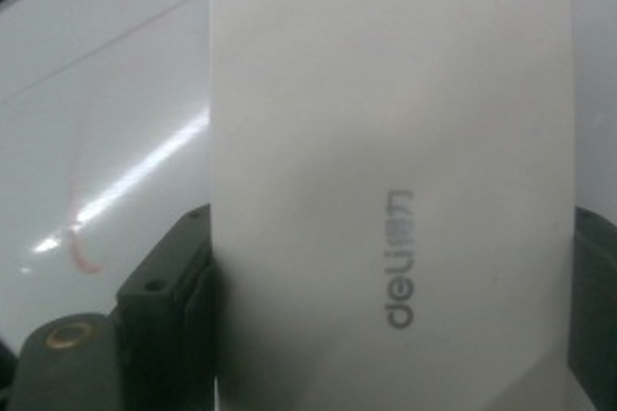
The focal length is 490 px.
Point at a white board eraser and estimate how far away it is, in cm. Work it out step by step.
Pixel: (392, 159)
Edge pixels: (213, 203), (572, 203)
Span in pixels = 572 - 213 = 359 px
Physical span ≈ 6.2 cm
Depth = focal length · physical span / span in pixels = 490 · 6.2 / 359 = 8.5 cm
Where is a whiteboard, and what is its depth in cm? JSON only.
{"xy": [30, 125], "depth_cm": 10.3}
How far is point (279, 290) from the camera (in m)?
0.084
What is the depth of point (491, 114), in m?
0.084
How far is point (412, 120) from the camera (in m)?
0.084
